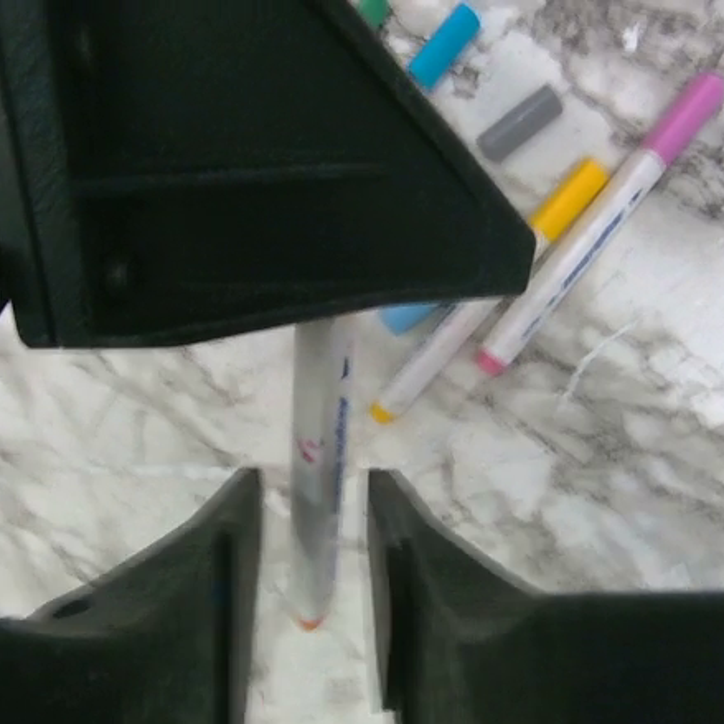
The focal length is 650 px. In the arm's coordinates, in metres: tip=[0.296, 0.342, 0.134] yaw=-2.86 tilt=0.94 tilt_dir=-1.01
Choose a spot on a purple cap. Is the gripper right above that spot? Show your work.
Purple cap: at (700, 99)
Going straight down, the gripper lands at: (316, 478)
Gap right in the picture ≈ 0.097 m
Gap up in the picture ≈ 0.117 m
Picture right, in the arm's axes = (cos(yaw), sin(yaw)) = (cos(-2.86), sin(-2.86)) = (-0.961, -0.278)
Picture up, in the arm's axes = (-sin(yaw), cos(yaw)) = (0.278, -0.961)
Move = gap right × picture right + gap up × picture up = 0.097 × (-0.961, -0.278) + 0.117 × (0.278, -0.961) = (-0.061, -0.139) m
Goal = tip + move = (0.296, 0.342) + (-0.061, -0.139) = (0.235, 0.203) m
Distance to move = √((-0.061)² + (-0.139)²) = 0.152 m
Lined up (within 0.02 m)? 0.152 ≥ 0.02, so no
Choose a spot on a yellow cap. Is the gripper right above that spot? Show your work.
Yellow cap: at (586, 180)
Going straight down, the gripper lands at: (316, 478)
Gap right in the picture ≈ 0.061 m
Gap up in the picture ≈ 0.095 m
Picture right, in the arm's axes = (cos(yaw), sin(yaw)) = (cos(-2.86), sin(-2.86)) = (-0.961, -0.278)
Picture up, in the arm's axes = (-sin(yaw), cos(yaw)) = (0.278, -0.961)
Move = gap right × picture right + gap up × picture up = 0.061 × (-0.961, -0.278) + 0.095 × (0.278, -0.961) = (-0.032, -0.108) m
Goal = tip + move = (0.296, 0.342) + (-0.032, -0.108) = (0.264, 0.234) m
Distance to move = √((-0.032)² + (-0.108)²) = 0.113 m
Lined up (within 0.02 m)? 0.113 ≥ 0.02, so no
